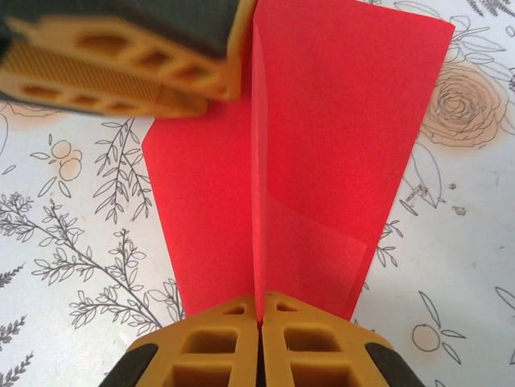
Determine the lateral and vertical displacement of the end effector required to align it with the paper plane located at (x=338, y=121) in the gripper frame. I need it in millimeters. 30 millimeters to the right and 43 millimeters up.
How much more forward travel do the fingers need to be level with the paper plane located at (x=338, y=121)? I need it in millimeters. About 53 millimeters.
